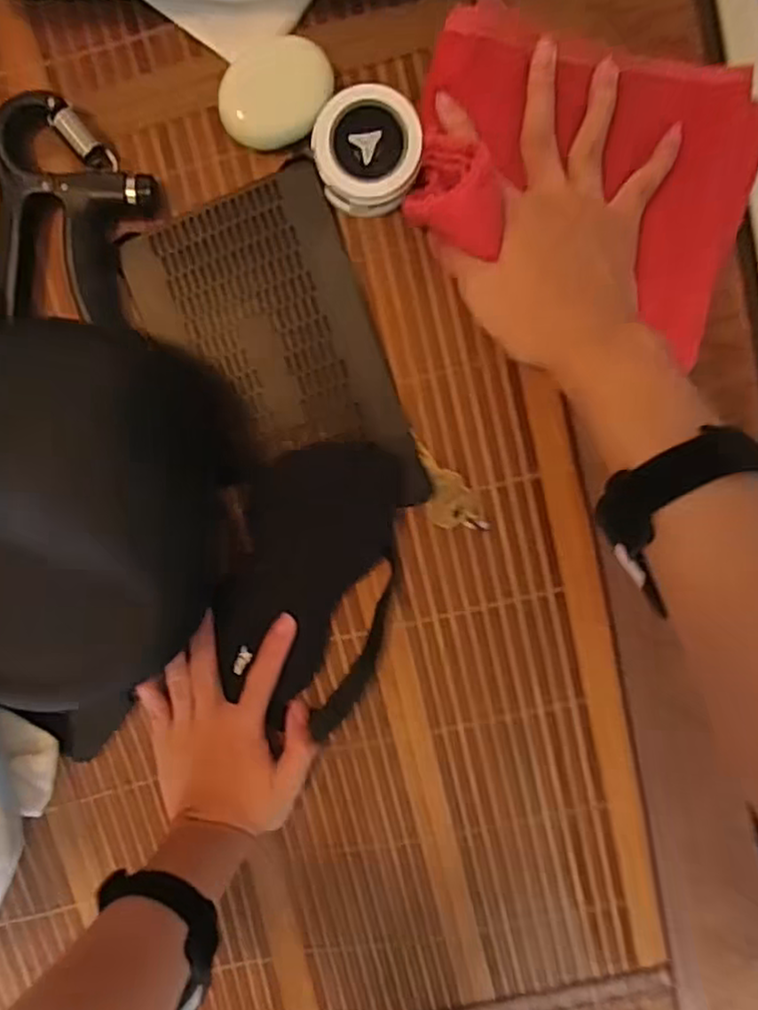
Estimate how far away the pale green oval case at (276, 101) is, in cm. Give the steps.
Edges: (274, 36), (274, 152)
True span ≈ 6.5 cm
Span in the image = 152 − 36 = 116 px
Focal length ≈ 680 px
Distance from the camera = focal length × true span ÷ span in the image = 680 × 6.5 ÷ 116 = 38.1 cm
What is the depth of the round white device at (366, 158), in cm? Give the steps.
Edges: (365, 83), (365, 217)
True span ≈ 7.6 cm
Span in the image = 217 − 83 = 134 px
Distance from the camera = focal length × true span ÷ span in the image = 680 × 7.6 ÷ 134 = 38.6 cm
